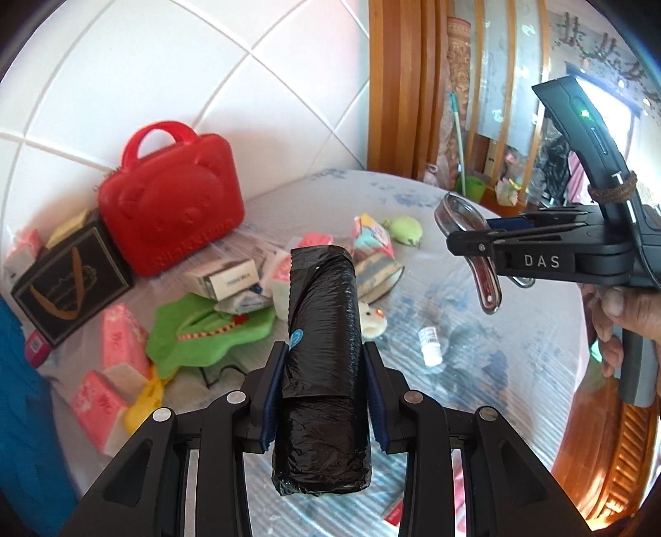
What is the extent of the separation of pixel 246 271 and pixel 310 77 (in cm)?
67.4

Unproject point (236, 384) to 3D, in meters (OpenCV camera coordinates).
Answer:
(-0.119, 0.137, 0.306)

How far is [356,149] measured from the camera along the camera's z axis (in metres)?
0.93

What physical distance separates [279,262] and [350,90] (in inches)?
30.93

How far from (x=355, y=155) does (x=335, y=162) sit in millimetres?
119

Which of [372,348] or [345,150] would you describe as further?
[345,150]

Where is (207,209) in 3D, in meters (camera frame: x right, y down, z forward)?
(-0.237, -0.146, 0.456)

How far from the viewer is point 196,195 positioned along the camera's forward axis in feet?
1.39

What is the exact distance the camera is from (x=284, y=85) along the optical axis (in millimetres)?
566

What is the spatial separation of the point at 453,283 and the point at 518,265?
0.36 metres

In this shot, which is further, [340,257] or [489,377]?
[489,377]

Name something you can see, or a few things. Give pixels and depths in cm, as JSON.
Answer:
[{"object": "small white bottle", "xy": [430, 345], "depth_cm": 31.9}, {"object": "green cloth", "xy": [205, 326], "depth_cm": 33.9}]

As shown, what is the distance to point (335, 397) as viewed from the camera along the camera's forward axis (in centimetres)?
9.1

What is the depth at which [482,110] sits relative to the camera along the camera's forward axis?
113.1 cm

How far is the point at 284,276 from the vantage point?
1.074 feet

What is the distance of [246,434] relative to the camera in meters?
0.06

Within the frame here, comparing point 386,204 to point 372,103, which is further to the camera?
point 372,103

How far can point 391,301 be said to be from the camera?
0.41m
